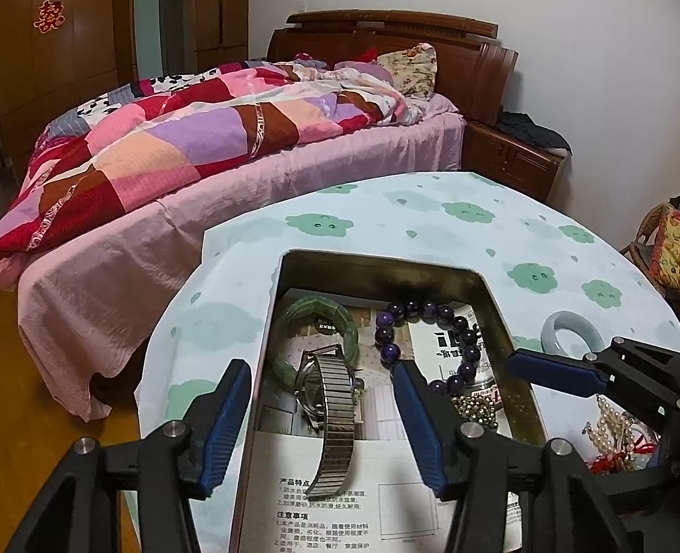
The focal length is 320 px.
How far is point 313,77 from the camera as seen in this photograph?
1.37m

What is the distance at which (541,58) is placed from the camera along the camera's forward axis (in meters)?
1.21

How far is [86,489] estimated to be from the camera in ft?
0.14

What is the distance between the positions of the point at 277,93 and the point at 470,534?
4.077 feet

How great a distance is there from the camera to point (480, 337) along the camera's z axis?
0.704 feet

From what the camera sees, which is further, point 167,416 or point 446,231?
point 446,231

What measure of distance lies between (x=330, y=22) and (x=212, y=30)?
4.368ft

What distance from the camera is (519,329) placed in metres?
0.24

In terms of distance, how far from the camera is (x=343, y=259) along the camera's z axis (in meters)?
0.22

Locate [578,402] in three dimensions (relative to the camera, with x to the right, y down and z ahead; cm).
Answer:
(19.1, 9.7, 18.7)

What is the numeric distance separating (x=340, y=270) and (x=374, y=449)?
12.3 cm

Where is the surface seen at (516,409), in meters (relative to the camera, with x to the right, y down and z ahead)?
(0.107, 0.079, 0.159)

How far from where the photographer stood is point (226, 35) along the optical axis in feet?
8.00

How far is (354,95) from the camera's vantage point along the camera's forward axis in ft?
3.85

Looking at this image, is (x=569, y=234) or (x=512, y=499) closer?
(x=512, y=499)

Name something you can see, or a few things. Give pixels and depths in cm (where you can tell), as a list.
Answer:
- steel watch (336,420): 13.6 cm
- purple bead bracelet (443,336)
- patchwork quilt (224,144): 73.7 cm
- green bangle (318,313)
- gold tin tray (502,343): 18.5 cm
- gold bead chain (477,407)

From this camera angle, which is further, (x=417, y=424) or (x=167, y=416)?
(x=167, y=416)

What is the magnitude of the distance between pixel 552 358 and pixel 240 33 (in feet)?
12.22
